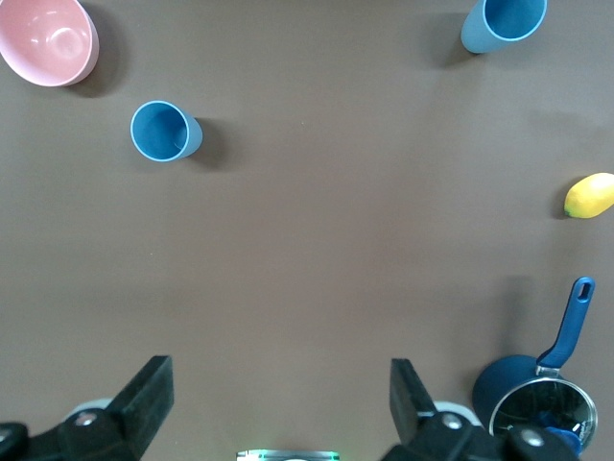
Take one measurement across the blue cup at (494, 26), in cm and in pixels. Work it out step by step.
Real size ≈ 9.8 cm
Endpoints: (462, 26), (537, 26)
Apparent size = 537 − 462 = 75 px
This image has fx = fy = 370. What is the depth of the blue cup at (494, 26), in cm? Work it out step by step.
Distance from the camera = focal length × real size ÷ apparent size = 370 × 9.8 ÷ 75 = 48.3 cm
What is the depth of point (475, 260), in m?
0.629
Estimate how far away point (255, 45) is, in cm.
56.4
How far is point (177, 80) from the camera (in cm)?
57.6
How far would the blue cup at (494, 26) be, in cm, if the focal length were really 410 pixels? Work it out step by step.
Distance from the camera = focal length × real size ÷ apparent size = 410 × 9.8 ÷ 75 = 53.6 cm
